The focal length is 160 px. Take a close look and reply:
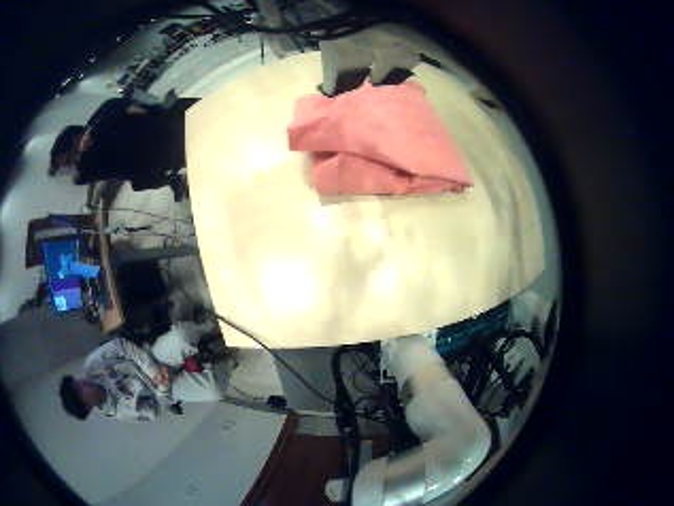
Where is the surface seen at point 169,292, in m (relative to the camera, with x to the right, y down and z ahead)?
(-1.792, 0.375, 1.041)

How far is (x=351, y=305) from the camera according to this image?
0.939 feet

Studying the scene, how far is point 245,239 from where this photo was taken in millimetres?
280

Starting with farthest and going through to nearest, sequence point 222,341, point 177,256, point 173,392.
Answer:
point 222,341 → point 177,256 → point 173,392

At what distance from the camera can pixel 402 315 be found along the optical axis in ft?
0.944

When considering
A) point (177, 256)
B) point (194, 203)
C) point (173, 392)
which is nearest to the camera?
point (194, 203)

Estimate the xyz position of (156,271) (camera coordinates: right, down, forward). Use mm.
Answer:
(-1997, 115, 1014)

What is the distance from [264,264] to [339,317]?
0.175 meters

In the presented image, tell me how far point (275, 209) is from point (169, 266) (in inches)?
69.91

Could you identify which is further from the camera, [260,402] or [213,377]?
[260,402]

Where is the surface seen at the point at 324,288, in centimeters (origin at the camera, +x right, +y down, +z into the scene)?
(-2.1, 6.2, 28.4)

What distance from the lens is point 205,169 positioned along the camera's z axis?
27.5 centimetres

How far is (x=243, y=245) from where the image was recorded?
0.281 meters

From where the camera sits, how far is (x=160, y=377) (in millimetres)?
305

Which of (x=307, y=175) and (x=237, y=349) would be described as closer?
(x=307, y=175)

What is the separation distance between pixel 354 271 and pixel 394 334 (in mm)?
147

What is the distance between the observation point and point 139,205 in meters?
0.988

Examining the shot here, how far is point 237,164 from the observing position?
0.276 metres

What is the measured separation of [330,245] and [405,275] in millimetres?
140

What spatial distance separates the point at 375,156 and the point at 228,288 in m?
0.358

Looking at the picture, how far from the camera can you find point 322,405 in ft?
1.528

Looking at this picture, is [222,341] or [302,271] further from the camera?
[222,341]

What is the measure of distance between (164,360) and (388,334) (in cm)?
114.5
